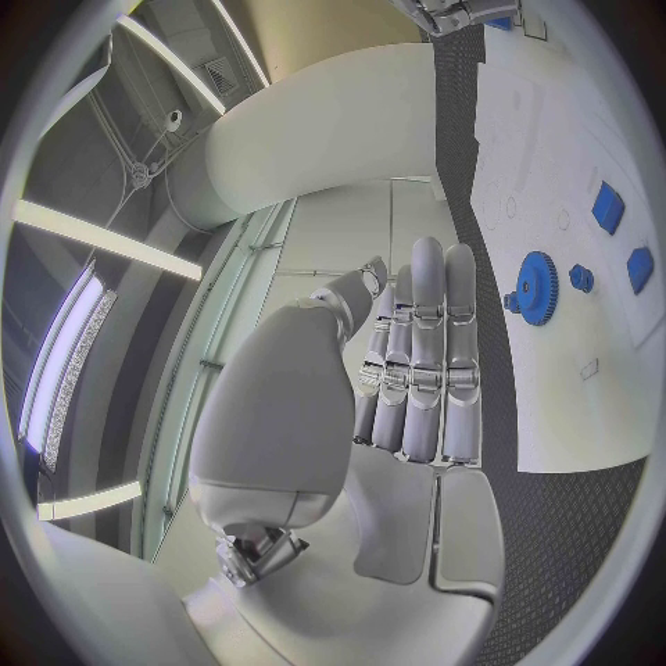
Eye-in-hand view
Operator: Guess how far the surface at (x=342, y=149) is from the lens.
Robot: 1036mm or so.
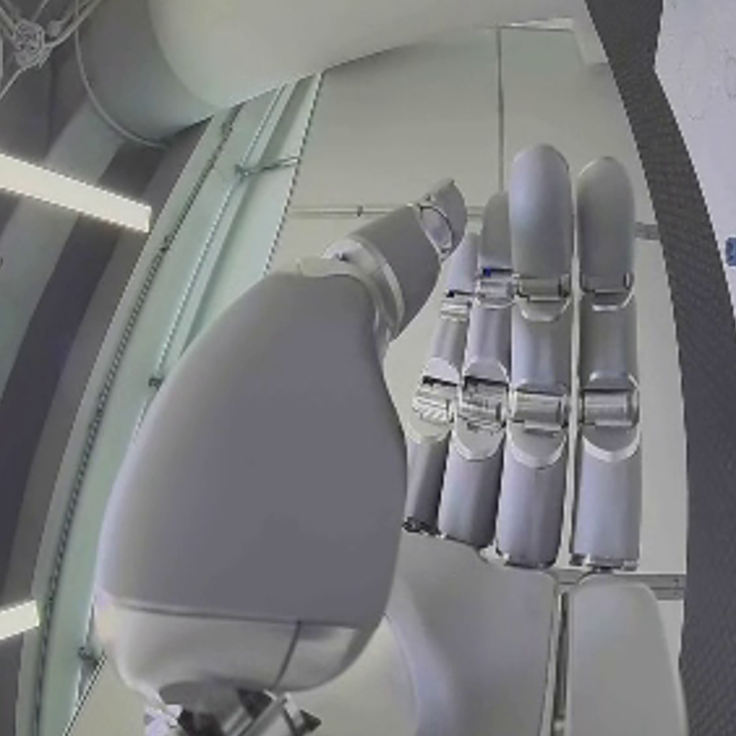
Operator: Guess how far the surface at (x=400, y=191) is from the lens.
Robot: 1255mm or so.
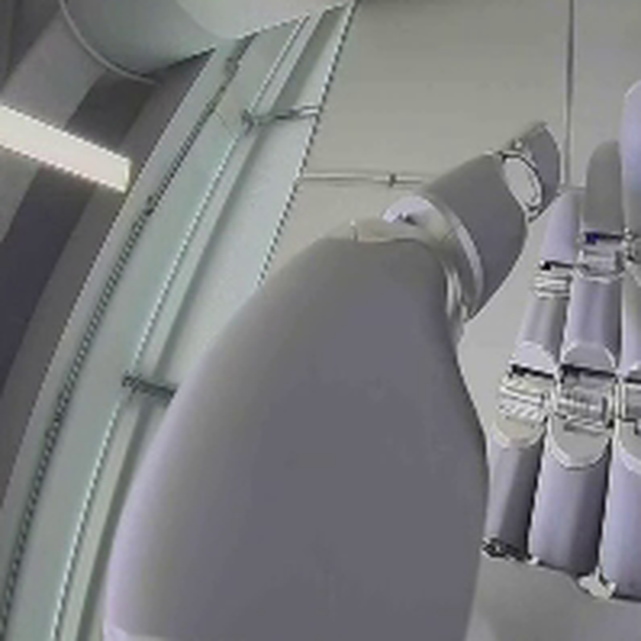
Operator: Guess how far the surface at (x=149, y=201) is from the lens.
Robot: 1703mm or so.
